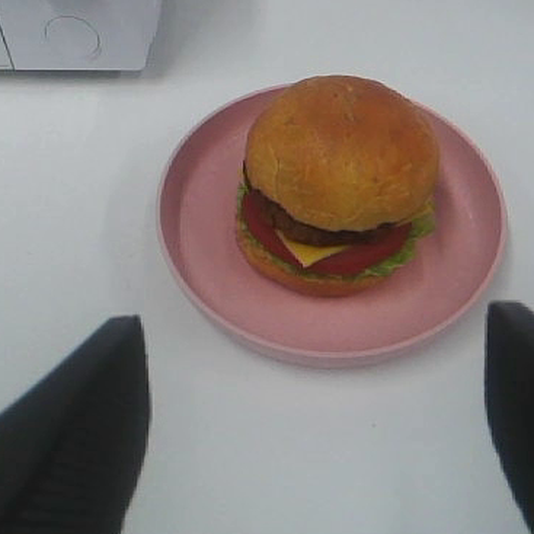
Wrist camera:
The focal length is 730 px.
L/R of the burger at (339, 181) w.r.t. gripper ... right
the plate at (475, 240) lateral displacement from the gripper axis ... right 4 inches
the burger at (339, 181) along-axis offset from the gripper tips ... 9 inches
